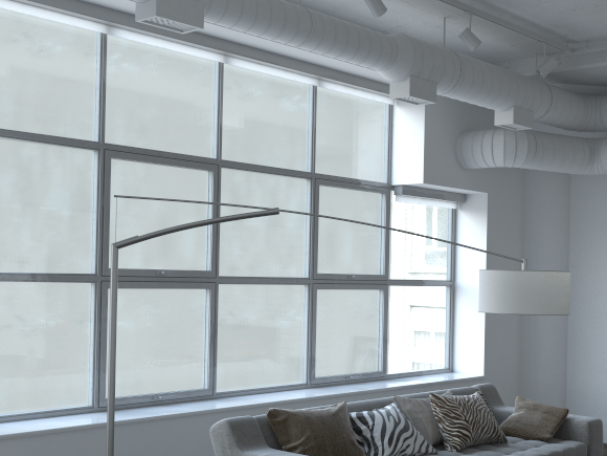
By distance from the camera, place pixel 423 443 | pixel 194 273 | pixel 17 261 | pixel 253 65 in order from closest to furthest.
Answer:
pixel 423 443
pixel 194 273
pixel 253 65
pixel 17 261

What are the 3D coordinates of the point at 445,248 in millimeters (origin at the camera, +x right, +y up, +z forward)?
(6606, -977, 42953)

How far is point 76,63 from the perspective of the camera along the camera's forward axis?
70.2 ft

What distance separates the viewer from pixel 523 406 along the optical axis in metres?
6.06

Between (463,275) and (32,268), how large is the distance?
12489 mm

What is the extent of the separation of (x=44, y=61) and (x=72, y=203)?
3.34 meters

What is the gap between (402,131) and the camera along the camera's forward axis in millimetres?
7438

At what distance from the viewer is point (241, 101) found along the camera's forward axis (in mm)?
25065

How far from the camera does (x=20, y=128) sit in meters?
19.5

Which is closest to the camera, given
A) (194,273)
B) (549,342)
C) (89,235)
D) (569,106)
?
(194,273)

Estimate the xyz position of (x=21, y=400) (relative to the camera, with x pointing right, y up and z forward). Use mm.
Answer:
(-5702, -3502, 18930)

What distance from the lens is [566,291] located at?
425 cm

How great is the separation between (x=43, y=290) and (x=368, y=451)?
15.6 meters

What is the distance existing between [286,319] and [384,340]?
17.3 meters

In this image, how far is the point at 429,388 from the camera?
7.29 metres

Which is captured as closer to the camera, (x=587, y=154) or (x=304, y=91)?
(x=587, y=154)

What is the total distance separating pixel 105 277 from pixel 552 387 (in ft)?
14.7

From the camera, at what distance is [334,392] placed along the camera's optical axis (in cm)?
653

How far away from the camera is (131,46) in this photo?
22288mm

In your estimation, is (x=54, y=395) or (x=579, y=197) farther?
(x=54, y=395)

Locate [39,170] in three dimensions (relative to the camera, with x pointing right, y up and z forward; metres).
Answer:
(-5.53, 1.20, 19.82)

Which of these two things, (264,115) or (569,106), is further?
(264,115)

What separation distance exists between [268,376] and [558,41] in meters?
18.7
